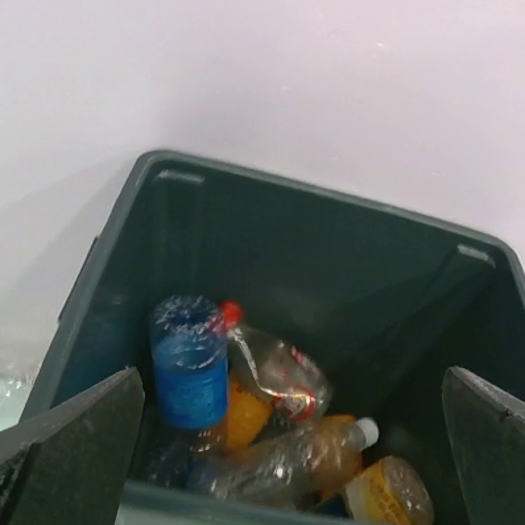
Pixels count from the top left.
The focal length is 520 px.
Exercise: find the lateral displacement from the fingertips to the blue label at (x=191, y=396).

My estimate is 3.4 inches to the left.

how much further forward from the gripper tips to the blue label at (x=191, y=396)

Roughly 5.7 inches.

